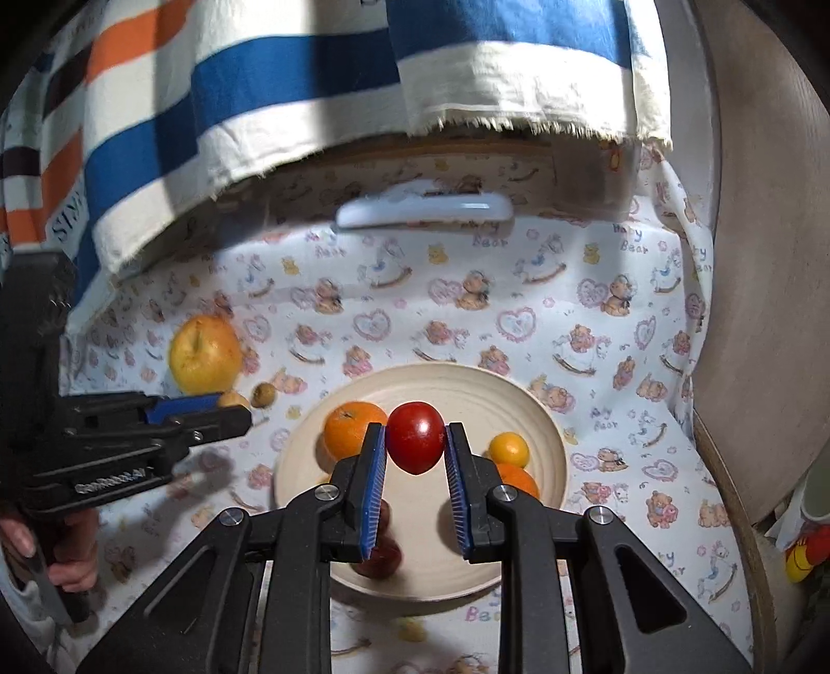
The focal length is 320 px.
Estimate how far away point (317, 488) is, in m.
0.078
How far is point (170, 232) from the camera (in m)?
0.316
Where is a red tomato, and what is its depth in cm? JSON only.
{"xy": [415, 441], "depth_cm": 11.0}
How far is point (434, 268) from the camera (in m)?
0.254
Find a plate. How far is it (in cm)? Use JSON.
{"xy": [540, 415], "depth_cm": 21.8}
